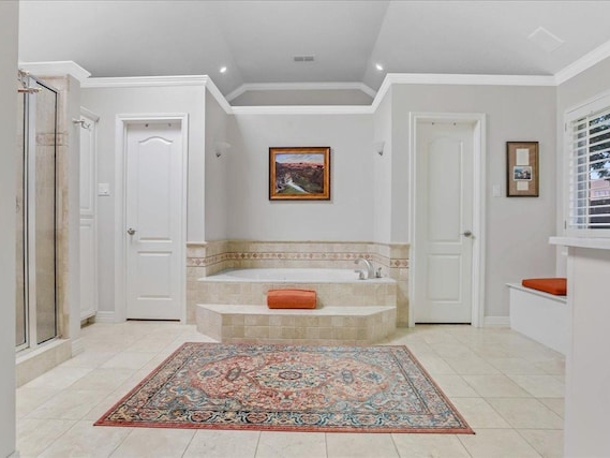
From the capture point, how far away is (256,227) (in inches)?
179

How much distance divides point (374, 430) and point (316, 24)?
3711mm

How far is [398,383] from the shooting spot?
2.36 m

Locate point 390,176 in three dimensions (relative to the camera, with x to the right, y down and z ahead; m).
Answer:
(0.85, -0.52, 3.67)

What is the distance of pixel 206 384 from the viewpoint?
2.31 meters

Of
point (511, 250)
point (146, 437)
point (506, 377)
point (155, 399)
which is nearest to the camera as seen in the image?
point (146, 437)

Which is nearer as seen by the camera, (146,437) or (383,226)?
(146,437)

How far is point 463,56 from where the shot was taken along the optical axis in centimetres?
377

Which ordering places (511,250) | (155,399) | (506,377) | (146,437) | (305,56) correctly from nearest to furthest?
(146,437), (155,399), (506,377), (511,250), (305,56)

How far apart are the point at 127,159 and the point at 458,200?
11.2 feet

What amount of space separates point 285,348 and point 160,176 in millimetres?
2177

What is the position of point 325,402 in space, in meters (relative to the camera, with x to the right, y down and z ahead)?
(0.11, 0.98, 2.09)

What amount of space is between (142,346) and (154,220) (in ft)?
4.34

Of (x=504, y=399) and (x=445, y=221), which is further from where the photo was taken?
(x=445, y=221)

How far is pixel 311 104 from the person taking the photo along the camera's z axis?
5.27 m

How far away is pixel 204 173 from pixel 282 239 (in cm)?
130

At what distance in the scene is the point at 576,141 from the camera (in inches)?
137

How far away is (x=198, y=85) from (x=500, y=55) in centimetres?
295

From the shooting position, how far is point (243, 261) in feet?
14.8

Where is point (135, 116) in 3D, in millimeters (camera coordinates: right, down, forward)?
(-1709, -1135, 3735)

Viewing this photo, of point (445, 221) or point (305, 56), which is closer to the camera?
point (445, 221)

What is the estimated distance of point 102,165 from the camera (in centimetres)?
379

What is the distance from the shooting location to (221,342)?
3.18 meters
